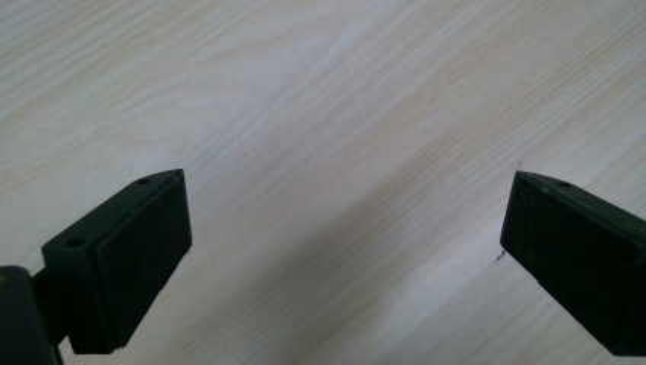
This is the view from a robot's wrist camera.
Operator: Give me the depth of the surface at (313, 99). Measure in cm.
Robot: Maybe 15.5cm.
Operator: Estimate how far from the lens the surface at (38, 155) is. Measure in cm.
Robot: Roughly 14.8cm.
Operator: Does the surface at (156, 225) lie farther from the camera than the surface at (200, 155)? Write 1 for yes and 0 for no.
Robot: 0
Operator: What distance separates the surface at (282, 230) from the camera? Measure in cm.
Robot: 14.5cm.
Operator: How far is the surface at (262, 29) from where the picture was taken? Measure in cm.
Robot: Around 16.0cm.
Operator: I'm wondering how far the surface at (38, 155) is from the surface at (262, 29). Measure in cm.
Robot: 11.7cm or so.
